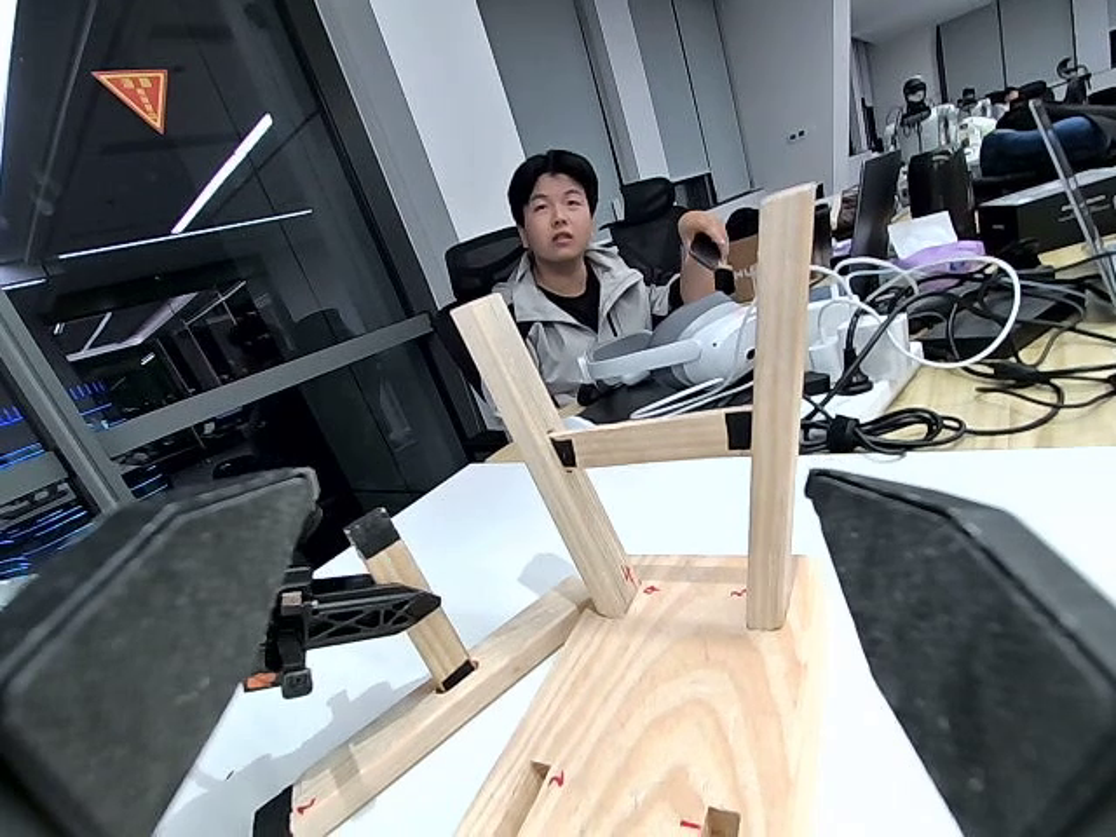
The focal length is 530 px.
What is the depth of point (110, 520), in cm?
6.2
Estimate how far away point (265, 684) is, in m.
0.262
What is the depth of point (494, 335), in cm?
32.6
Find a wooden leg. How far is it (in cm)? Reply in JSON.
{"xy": [789, 210], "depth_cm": 22.0}
